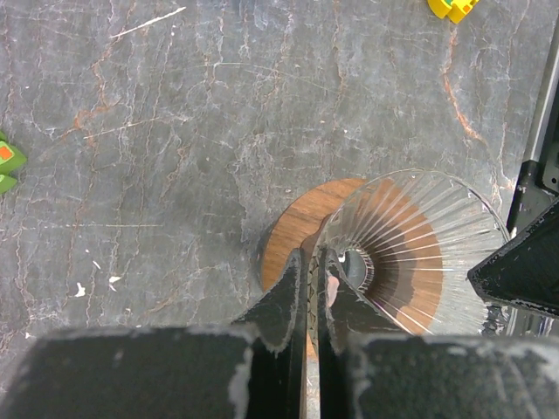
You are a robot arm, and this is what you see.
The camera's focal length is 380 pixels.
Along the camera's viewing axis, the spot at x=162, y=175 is 327mm out.
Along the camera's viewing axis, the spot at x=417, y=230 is 188mm out.
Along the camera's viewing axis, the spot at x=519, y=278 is 140mm out.
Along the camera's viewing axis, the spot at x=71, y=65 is 326mm out.
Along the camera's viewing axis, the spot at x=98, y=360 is 34mm out.
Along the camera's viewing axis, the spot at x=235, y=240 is 329mm out.
